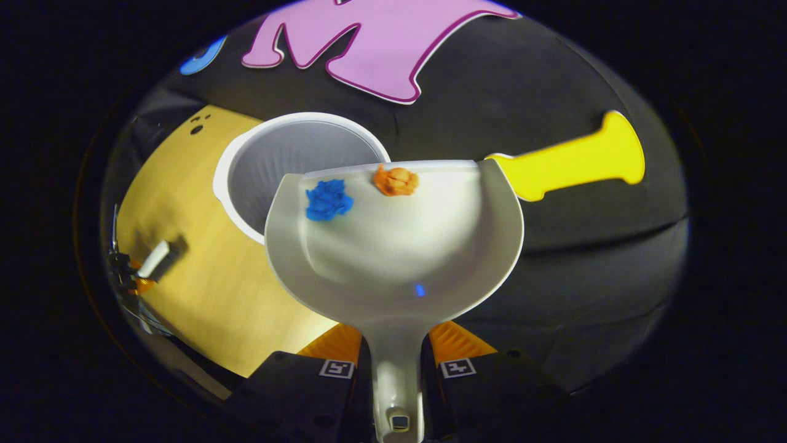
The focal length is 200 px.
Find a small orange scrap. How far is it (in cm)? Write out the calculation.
Position in the image: (397, 180)
Opposite edges: (374, 178), (418, 185)
Apparent size = √((418 - 374)² + (185 - 178)²) = 45 px
Actual size ≈ 4.3 cm
Distance from the camera = focal length · actual size / apparent size = 200 · 4.3 / 45 = 19.1 cm
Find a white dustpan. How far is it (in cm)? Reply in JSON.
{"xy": [395, 266], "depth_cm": 16.9}
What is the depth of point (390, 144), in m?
0.337
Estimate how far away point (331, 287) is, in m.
0.153
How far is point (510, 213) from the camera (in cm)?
15.2
